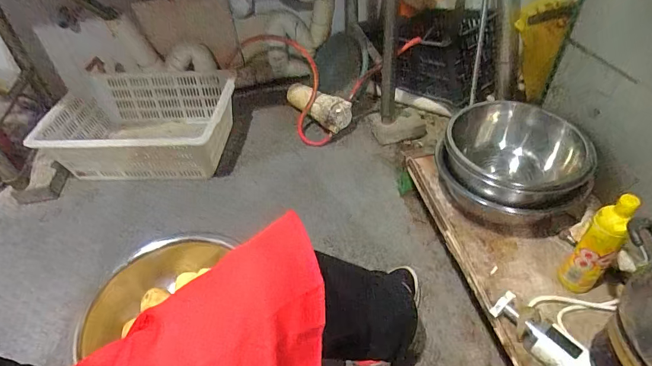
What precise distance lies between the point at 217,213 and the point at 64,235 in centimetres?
41.4

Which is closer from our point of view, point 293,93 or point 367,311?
point 367,311

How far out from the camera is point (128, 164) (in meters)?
1.19

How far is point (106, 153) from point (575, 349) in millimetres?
1239

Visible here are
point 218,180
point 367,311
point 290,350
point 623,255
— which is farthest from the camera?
point 218,180

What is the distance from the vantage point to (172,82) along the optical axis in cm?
135.6

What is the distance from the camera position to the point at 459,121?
0.94 m

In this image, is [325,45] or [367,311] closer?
[367,311]

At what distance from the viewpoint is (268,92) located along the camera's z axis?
5.086 feet

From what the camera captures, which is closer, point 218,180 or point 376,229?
point 376,229

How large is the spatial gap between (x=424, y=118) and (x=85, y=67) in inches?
47.23

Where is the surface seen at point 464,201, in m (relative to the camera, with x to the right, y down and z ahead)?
(0.306, 0.041, 0.861)

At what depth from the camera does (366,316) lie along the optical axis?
58.8cm

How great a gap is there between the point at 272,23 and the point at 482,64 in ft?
2.48

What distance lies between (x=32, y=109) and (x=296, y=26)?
1061mm

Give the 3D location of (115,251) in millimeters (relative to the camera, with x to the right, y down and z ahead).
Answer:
(-555, 182, 1026)

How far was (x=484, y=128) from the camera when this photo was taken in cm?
91.3

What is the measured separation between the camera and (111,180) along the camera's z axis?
3.996 feet

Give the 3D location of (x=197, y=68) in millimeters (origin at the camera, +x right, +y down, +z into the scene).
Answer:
(-459, -407, 1388)

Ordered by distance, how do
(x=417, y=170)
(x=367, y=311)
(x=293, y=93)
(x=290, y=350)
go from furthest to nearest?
(x=293, y=93)
(x=417, y=170)
(x=367, y=311)
(x=290, y=350)

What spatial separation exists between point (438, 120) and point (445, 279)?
656 mm

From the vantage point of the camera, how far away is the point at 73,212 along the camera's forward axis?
113.9 cm

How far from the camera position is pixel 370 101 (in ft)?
4.54
